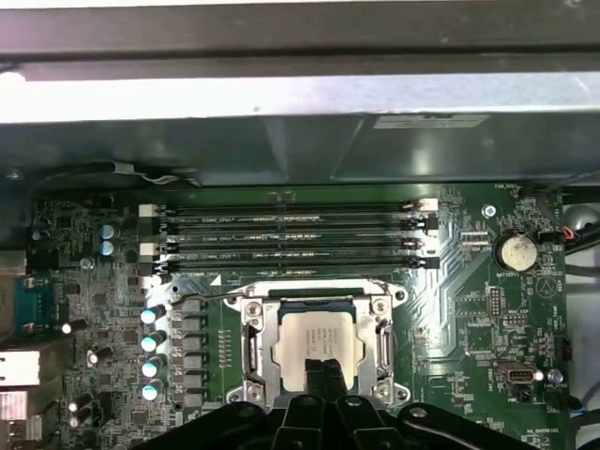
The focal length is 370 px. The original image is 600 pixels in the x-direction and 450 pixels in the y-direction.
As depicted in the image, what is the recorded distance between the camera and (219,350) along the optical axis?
0.681 ft

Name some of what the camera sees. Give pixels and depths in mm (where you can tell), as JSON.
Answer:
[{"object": "capacitors", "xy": [150, 341], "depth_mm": 199}, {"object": "thin wire lever", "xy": [218, 295]}, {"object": "cpu cover", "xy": [256, 337], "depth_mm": 201}]

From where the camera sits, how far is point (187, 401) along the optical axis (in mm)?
200

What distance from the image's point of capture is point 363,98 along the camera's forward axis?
6.1 centimetres

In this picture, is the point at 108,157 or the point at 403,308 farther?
the point at 403,308

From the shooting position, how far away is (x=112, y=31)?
0.198 ft

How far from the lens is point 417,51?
60 millimetres

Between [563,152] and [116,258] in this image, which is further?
[116,258]

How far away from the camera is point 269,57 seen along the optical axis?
0.061 meters

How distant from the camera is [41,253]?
195mm

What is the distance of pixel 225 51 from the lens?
6.1cm

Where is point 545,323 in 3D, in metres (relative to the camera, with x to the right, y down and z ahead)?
(0.140, 0.054, 0.210)

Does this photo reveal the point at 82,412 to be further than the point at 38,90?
Yes

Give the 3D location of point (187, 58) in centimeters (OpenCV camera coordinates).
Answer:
(-1.9, -2.9, 6.1)

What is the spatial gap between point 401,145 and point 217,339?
14.5cm

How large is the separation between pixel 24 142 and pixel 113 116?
3.31 inches

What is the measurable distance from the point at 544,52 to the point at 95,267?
22.1 cm

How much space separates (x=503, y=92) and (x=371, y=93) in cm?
2.2
